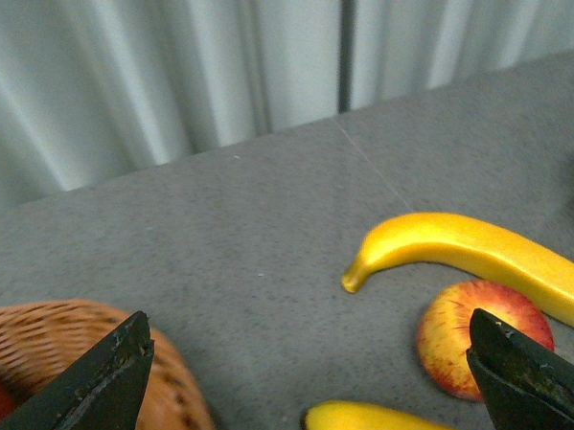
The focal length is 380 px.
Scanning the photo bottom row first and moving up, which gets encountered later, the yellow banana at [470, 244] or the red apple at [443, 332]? The yellow banana
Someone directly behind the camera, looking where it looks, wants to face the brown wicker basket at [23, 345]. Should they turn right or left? Left
